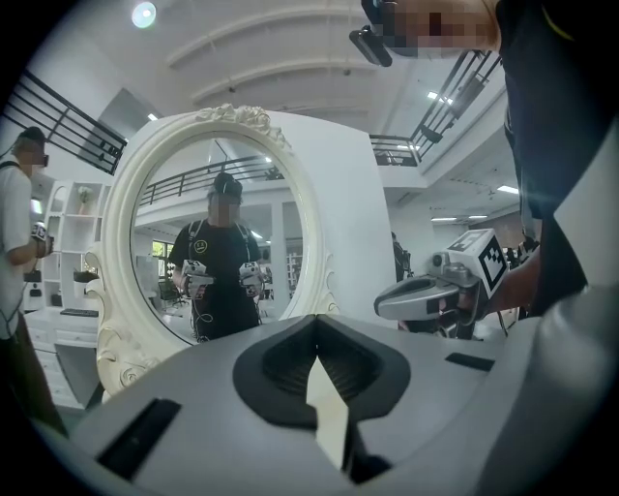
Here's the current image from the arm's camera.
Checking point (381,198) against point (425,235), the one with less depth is point (381,198).
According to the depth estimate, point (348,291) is 73cm from the camera.
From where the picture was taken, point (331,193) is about 80cm away.
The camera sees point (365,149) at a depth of 86cm.
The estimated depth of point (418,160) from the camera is 250cm.
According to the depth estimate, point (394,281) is 76cm from the camera.
